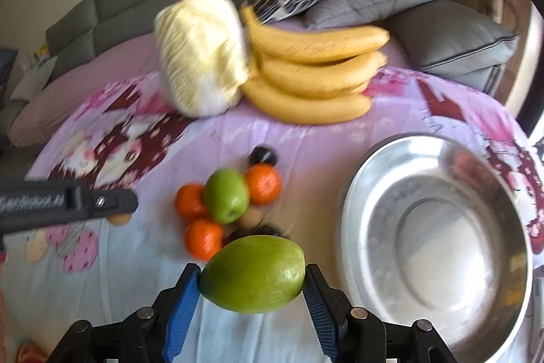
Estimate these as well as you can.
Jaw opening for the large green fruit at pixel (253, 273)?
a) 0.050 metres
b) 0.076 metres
a)
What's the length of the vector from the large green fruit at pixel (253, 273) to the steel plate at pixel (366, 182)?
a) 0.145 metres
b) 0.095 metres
a)
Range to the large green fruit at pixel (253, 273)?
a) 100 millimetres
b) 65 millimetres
a)
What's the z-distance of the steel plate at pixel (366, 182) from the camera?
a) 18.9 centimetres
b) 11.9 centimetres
a)
